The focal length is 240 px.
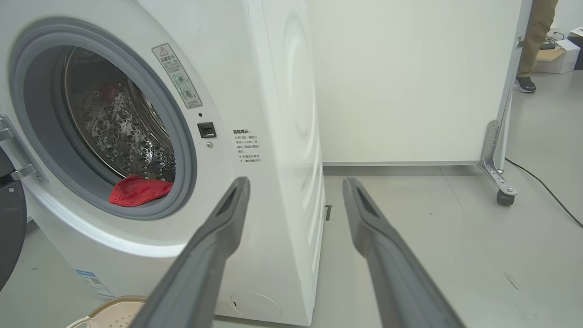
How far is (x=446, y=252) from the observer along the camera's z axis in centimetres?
61.5

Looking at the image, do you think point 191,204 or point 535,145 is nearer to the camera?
point 191,204

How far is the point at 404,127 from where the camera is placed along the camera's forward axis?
834 mm

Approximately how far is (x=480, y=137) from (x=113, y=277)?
112.4 centimetres

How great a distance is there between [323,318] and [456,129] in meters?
0.721

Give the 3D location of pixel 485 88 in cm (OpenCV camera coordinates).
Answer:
(59.1, -23.1, 72.5)

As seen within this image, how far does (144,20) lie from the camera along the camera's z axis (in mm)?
239

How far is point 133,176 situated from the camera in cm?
47.3

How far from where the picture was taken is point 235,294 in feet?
1.492

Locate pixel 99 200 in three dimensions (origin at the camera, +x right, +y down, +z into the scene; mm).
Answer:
(-347, 66, 415)

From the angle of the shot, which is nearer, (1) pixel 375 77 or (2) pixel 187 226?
(2) pixel 187 226

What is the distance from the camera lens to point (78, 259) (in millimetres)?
505

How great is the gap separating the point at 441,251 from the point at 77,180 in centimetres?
82.4

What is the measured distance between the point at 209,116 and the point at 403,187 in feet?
2.599

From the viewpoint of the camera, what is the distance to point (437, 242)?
64.9cm

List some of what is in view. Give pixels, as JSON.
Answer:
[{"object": "grey ring", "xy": [139, 190]}]

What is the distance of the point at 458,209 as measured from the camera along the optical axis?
74.6cm
